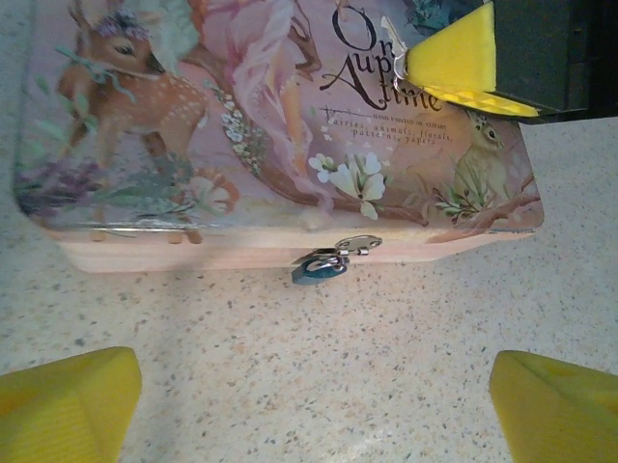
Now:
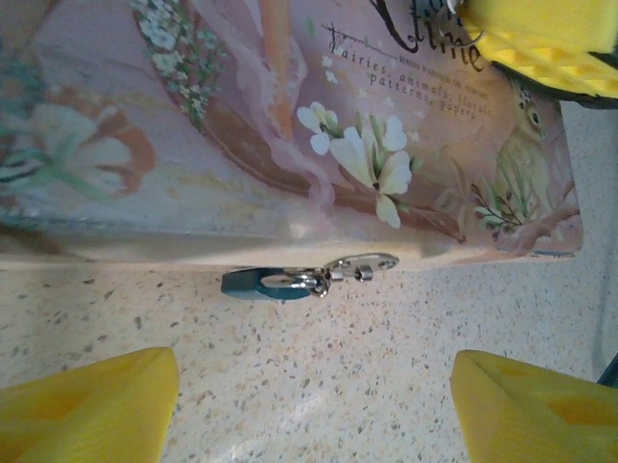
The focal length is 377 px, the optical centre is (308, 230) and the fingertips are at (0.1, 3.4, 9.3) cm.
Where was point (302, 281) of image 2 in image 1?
[328, 262]
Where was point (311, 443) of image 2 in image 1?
[350, 400]
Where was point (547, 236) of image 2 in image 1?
[504, 218]
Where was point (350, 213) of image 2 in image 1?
[343, 213]
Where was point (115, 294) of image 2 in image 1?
[215, 286]
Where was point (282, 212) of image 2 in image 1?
[303, 215]
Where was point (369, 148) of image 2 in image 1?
[354, 174]
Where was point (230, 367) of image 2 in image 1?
[289, 338]
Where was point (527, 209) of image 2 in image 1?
[484, 201]
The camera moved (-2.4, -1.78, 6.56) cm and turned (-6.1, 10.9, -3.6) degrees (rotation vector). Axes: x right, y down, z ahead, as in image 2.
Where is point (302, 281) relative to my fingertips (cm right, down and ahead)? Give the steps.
Same point in image 1: (328, 262)
Lens distortion: small
With the camera's turn undone = (328, 262) rotated by (6.1, -10.9, 3.6) degrees = (255, 221)
Disparity in y = 221 - 281 = -60 px
Pixels from centre = 221 - 230 = -9 px
Depth = (focal length * move down - pixels from centre * move ahead) / disparity = (377 * (-1.78) - (-9) * 6.56) / (-60) = (-671.06 - (-59.04)) / (-60) = -612.02 / (-60) = 10.2 cm
Right of the camera = (x - centre x) * depth / focal length = (302 - 308) * 10.2 / 377 = -0.2 cm
Down from the camera = (y - centre y) * depth / focal length = (281 - 230) * 10.2 / 377 = 1.4 cm
From the fingertips = (right, down, depth) - fingertips = (-0.2, 1.4, 10.2) - (0.1, 3.4, 9.3) = (-0.3, -2.0, 0.9) cm
Between the fingers? no
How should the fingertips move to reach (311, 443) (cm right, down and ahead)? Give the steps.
Same point in image 1: (350, 400)
Lens distortion: small
With the camera's turn undone = (350, 400) rotated by (6.1, -10.9, 3.6) degrees = (269, 354)
Disparity in y = 354 - 443 = -89 px
Pixels from centre = 354 - 230 = 124 px
Depth = (focal length * move down - pixels from centre * move ahead) / disparity = (377 * (-1.78) - 124 * 6.56) / (-89) = (-671.06 - 813.44) / (-89) = -1484.5 / (-89) = 16.7 cm
Right of the camera = (x - centre x) * depth / focal length = (311 - 308) * 16.7 / 377 = 0.1 cm
Down from the camera = (y - centre y) * depth / focal length = (443 - 230) * 16.7 / 377 = 9.4 cm
From the fingertips = (right, down, depth) - fingertips = (0.1, 9.4, 16.7) - (0.1, 3.4, 9.3) = (0.0, 6.0, 7.4) cm
Between the fingers? no
